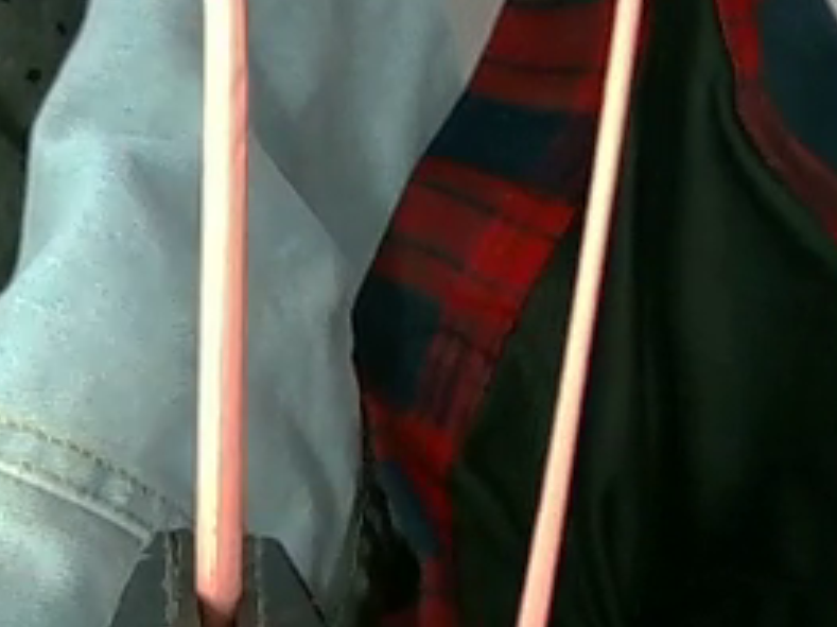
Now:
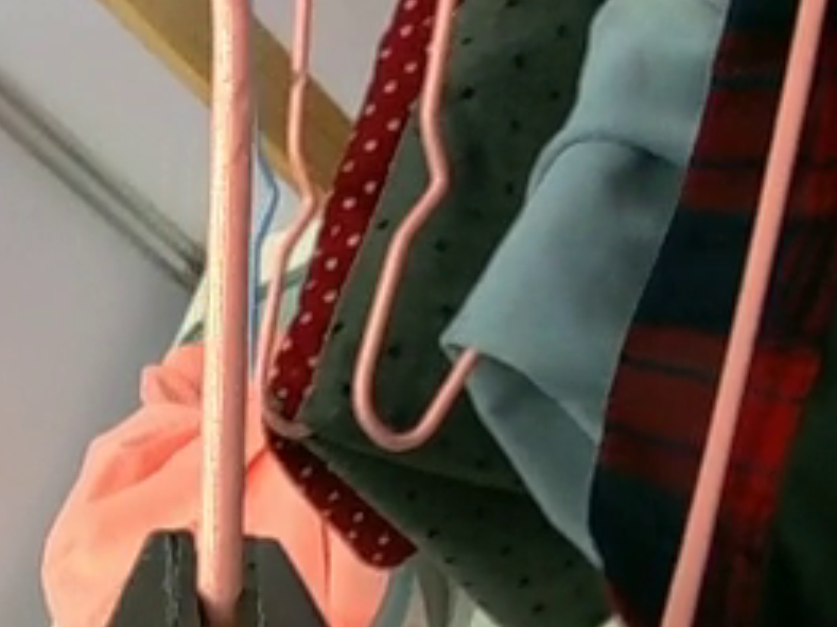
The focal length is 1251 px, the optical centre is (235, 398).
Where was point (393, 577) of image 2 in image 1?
out of view
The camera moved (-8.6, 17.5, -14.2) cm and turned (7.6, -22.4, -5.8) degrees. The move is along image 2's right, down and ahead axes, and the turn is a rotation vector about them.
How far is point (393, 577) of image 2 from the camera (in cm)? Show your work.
Match in image 1: out of view, so can't triangulate
Depth by eye ~ 70.8 cm
